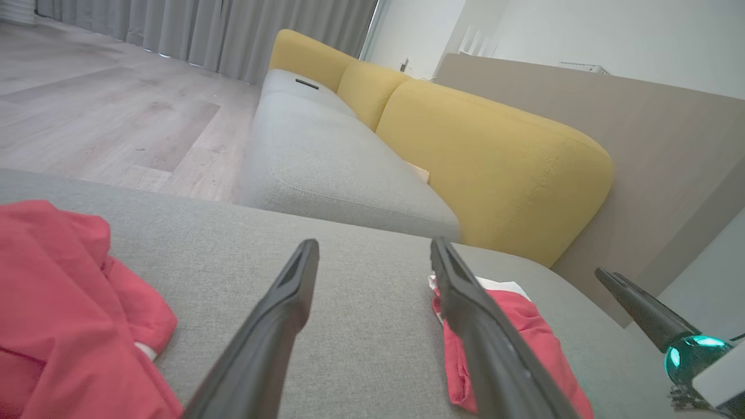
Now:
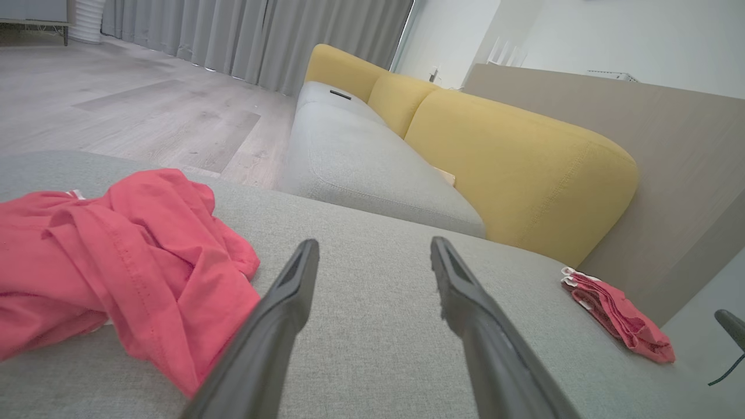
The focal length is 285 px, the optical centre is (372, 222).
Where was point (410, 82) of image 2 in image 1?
[380, 72]
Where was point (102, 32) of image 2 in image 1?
[38, 13]
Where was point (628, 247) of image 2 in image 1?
[603, 244]
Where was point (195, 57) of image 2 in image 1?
[147, 42]
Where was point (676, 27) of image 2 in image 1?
[646, 19]
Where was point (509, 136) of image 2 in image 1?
[484, 131]
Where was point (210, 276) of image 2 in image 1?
[71, 385]
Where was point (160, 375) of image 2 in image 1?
out of view
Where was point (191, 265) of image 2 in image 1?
[42, 365]
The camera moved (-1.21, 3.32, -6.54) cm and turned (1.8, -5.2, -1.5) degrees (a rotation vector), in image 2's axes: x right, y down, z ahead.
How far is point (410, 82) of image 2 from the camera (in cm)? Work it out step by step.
Same point in image 1: (380, 72)
Lens distortion: small
Without the rotation = (380, 72) rotated by (-1.8, 5.2, 1.5) degrees = (409, 83)
Shift in x = 409 - 410 = -1 px, too small to triangulate
Estimated depth ≈ 189.4 cm
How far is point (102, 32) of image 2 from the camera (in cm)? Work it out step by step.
Same point in image 1: (38, 13)
Lens distortion: too large to triangulate
Estimated depth ≈ 274.8 cm
